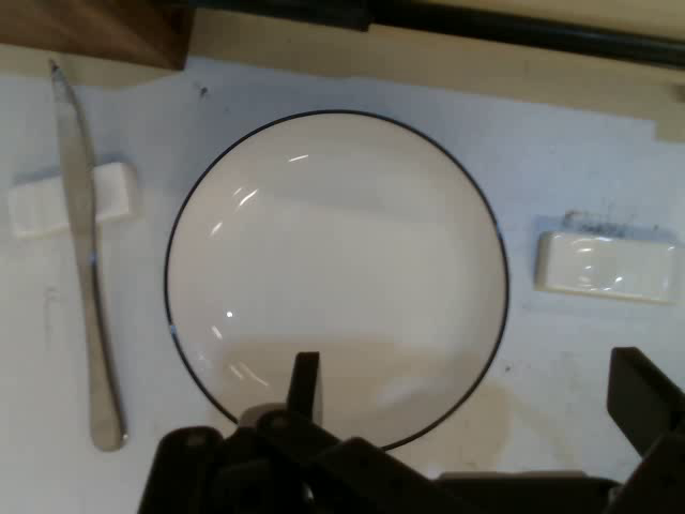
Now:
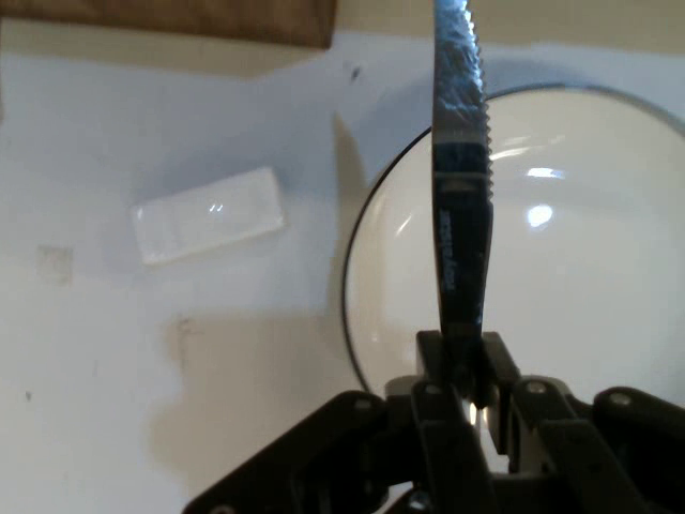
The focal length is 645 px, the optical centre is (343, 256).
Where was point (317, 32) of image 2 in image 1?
[164, 55]
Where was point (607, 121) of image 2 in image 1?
[392, 142]
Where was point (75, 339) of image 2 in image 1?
out of view
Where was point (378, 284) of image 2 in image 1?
[203, 266]
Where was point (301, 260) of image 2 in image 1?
[148, 244]
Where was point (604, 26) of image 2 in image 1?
[406, 64]
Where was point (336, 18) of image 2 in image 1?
[191, 45]
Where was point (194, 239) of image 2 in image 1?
[56, 219]
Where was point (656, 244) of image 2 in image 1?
[438, 248]
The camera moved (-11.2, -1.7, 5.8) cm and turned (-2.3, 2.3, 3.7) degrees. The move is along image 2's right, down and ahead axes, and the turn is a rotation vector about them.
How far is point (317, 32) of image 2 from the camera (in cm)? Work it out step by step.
Same point in image 1: (164, 55)
Lens distortion: small
Without the rotation = (164, 55) rotated by (2.3, -2.3, -3.7) degrees = (119, 37)
Shift in x = 119 - 317 = -198 px
Pixels from centre = 119 - 343 = -224 px
Depth = (focal length · move right - pixels from centre · move ahead) / shift = (645 · (-11.2) - (-224) · 5.8) / (-198) = (-7224 - (-1299.2)) / (-198) = -5924.8 / (-198) = 29.9 cm
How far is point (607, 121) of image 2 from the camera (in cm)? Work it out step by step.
Same point in image 1: (392, 142)
Lens distortion: small
Without the rotation = (392, 142) rotated by (2.3, -2.3, -3.7) degrees = (358, 113)
Shift in x = 358 - 607 = -249 px
Pixels from centre = 358 - 343 = 15 px
Depth = (focal length · move right - pixels from centre · move ahead) / shift = (645 · (-11.2) - 15 · 5.8) / (-249) = (-7224 - 87) / (-249) = -7311 / (-249) = 29.4 cm
